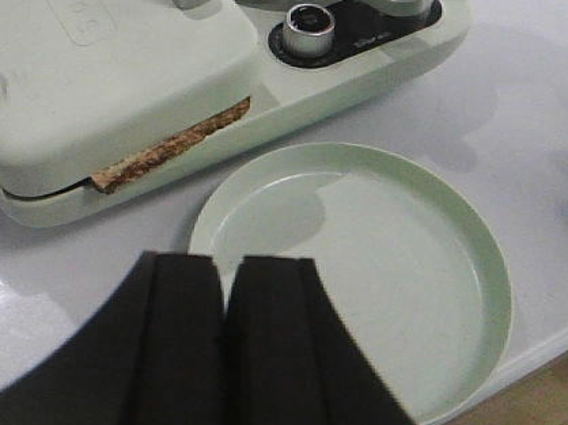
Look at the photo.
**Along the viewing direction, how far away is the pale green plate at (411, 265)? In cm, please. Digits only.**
40

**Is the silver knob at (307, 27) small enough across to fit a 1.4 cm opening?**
no

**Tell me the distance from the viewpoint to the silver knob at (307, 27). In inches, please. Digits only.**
17

